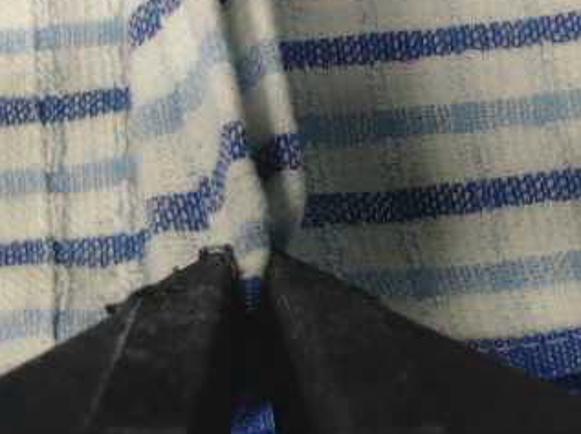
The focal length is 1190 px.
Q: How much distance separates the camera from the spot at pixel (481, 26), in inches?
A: 7.6
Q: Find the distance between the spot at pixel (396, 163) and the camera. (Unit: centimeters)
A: 19.0
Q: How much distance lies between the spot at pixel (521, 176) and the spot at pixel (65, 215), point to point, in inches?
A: 2.8
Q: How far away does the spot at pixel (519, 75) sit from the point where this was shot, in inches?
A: 7.5
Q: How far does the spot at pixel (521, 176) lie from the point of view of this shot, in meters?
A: 0.190
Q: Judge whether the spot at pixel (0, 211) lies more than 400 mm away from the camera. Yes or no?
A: no
